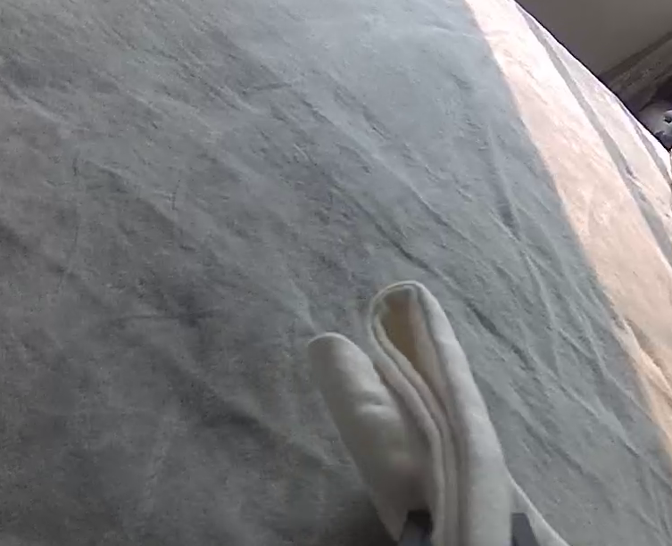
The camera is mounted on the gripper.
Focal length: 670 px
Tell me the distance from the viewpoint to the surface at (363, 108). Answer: Roughly 47.5cm from the viewpoint.
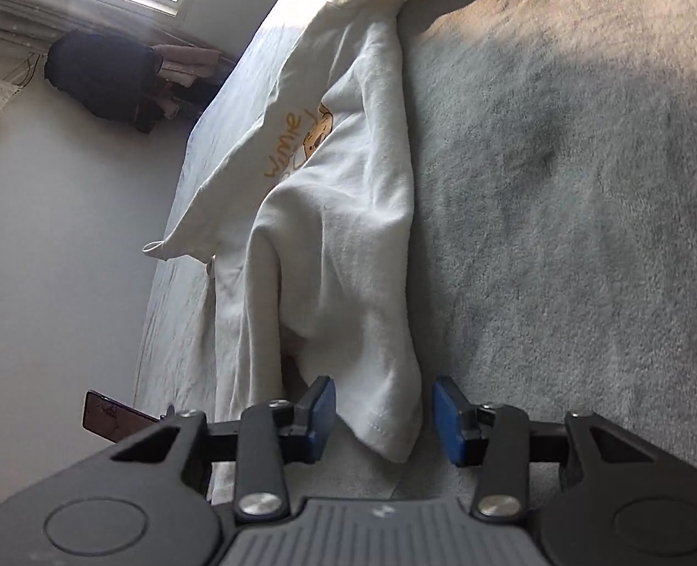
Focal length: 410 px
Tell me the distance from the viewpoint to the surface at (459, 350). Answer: Roughly 15.0cm from the viewpoint.
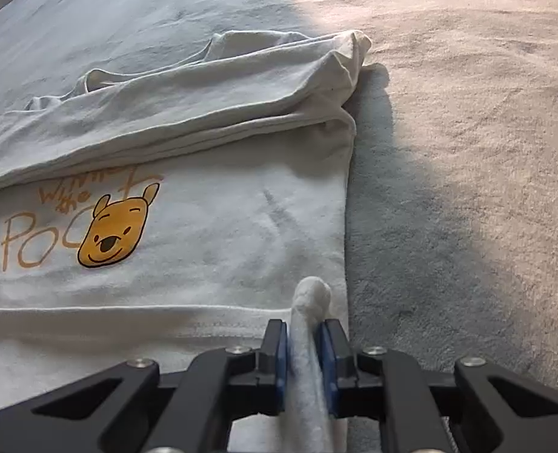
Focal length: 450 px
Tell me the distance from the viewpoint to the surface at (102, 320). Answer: Roughly 18.2cm from the viewpoint.
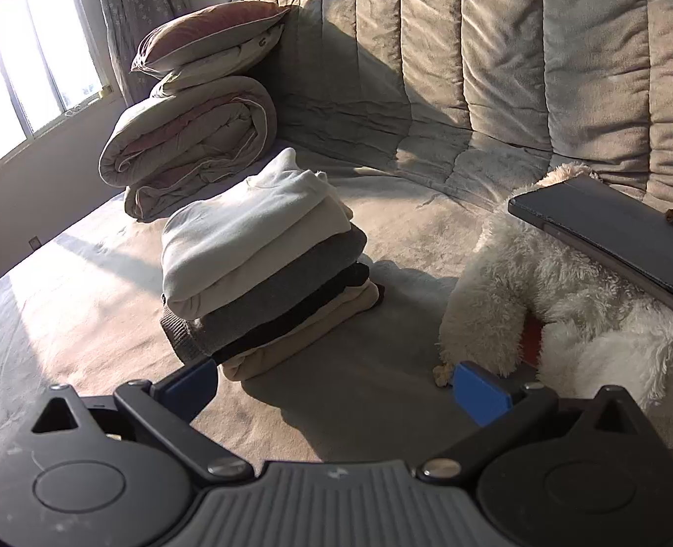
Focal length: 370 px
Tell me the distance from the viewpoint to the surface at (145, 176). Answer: Roughly 85.3cm from the viewpoint.
